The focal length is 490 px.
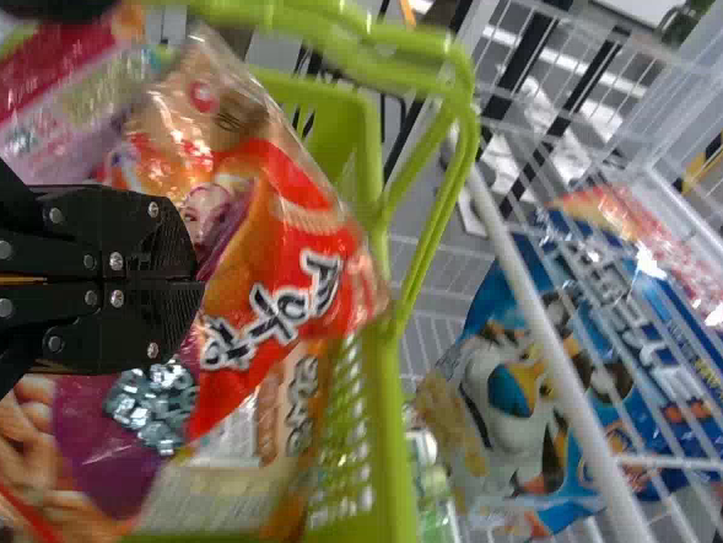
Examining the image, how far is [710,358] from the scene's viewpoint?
358mm

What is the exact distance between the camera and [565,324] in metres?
0.424

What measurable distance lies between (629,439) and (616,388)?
0.126 feet

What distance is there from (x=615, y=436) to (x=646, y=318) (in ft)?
0.318

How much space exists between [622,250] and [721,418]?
155 mm

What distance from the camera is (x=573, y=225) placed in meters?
0.430

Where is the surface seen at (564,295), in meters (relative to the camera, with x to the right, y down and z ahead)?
(0.175, 0.021, 0.417)

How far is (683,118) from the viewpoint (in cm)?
48.5

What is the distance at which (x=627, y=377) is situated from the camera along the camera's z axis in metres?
0.377

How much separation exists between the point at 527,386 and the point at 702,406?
0.128m

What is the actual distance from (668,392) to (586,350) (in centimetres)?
6.5

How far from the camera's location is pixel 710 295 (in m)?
0.395

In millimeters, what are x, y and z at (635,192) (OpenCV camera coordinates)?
(280, -81, 491)

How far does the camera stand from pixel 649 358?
1.207 feet

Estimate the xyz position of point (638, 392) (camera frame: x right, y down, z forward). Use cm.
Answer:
(21.5, 9.4, 37.1)

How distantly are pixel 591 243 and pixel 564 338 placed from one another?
0.088m

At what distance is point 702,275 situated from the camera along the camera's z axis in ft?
1.343

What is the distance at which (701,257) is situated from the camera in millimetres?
427
